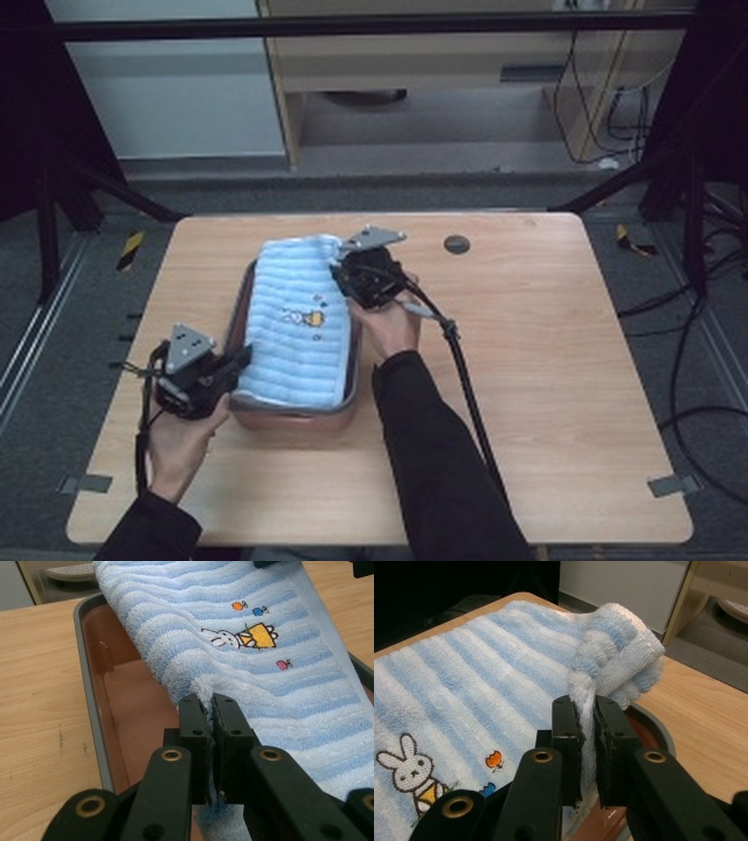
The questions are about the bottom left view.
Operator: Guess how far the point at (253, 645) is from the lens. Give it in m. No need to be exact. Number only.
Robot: 0.19
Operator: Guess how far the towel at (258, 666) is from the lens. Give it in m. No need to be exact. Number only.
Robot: 0.18
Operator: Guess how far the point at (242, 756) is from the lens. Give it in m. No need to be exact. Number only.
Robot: 0.08
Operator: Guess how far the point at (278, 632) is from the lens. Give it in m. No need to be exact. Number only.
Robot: 0.19
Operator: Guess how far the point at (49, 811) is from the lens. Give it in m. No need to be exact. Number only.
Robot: 0.20
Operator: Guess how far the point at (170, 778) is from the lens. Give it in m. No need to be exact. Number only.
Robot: 0.06
